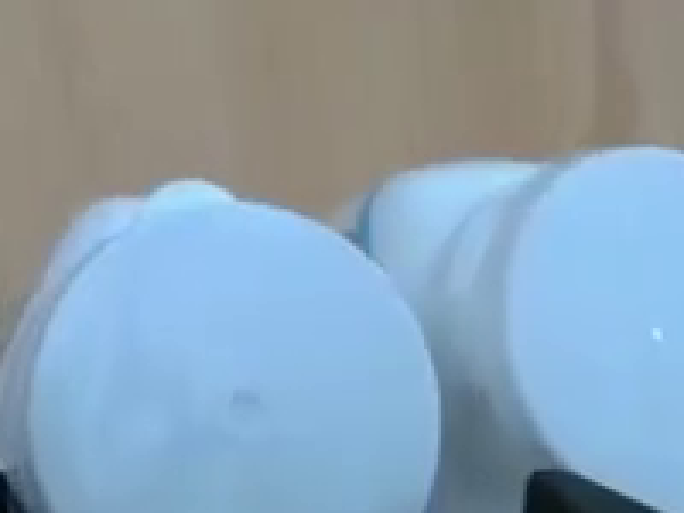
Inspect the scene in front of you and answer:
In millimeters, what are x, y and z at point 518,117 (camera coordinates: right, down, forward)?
(31, -25, 215)

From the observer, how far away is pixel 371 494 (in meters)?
0.10

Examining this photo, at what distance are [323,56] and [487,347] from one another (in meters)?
0.10

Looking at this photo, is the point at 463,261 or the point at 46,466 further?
the point at 463,261

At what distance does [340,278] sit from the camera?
10.2 cm

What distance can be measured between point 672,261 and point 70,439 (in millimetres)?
66

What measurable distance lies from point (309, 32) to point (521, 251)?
0.318 ft

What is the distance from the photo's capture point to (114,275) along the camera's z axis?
95 mm

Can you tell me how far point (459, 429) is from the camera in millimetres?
118

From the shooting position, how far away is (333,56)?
0.20 metres

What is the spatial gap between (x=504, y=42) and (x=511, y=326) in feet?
0.38

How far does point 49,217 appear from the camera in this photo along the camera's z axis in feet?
0.57

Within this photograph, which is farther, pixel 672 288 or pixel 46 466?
pixel 672 288

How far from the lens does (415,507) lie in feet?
0.33

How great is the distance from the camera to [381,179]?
0.20 m

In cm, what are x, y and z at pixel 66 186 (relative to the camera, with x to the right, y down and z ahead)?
(-4.4, -1.1, 17.6)

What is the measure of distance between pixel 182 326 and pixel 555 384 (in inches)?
1.54

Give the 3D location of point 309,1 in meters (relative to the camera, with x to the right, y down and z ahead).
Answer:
(-0.007, -0.045, 0.202)

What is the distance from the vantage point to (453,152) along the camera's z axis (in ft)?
0.68
